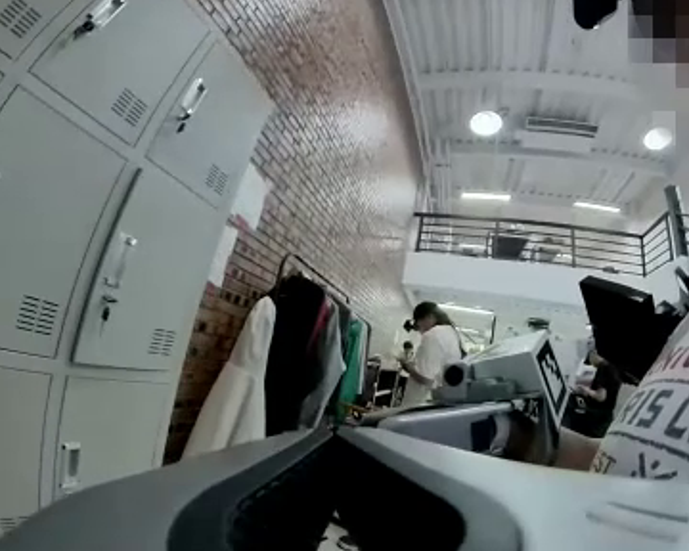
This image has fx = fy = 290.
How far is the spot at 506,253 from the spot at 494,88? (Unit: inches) They're about 113.3 in apart.
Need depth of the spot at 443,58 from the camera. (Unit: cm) The camera is 401.4 cm from the spot at 443,58.
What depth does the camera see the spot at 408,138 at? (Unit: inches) 183.9 in or so.
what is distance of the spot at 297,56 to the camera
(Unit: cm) About 165.9 cm.
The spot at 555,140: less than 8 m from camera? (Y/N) Y.
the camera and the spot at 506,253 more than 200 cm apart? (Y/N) Y.
